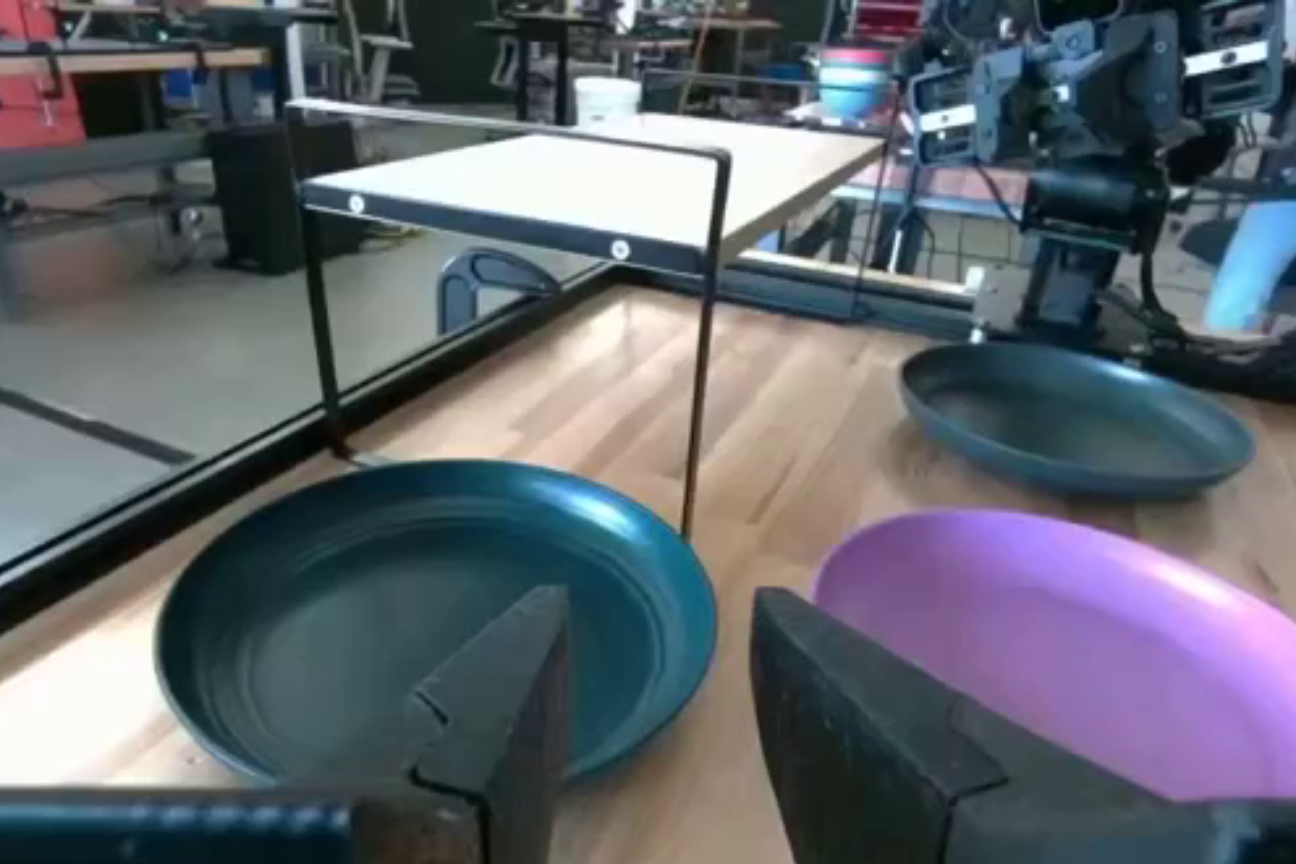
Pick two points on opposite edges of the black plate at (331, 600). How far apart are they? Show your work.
Real size ≈ 19.5 cm
Opposite edges: (160, 623), (712, 614)
Size in the image = √((712 − 160)² + (623 − 614)²) = 552 px
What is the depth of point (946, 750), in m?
0.065
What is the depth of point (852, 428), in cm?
53.6
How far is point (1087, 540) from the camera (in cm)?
38.2
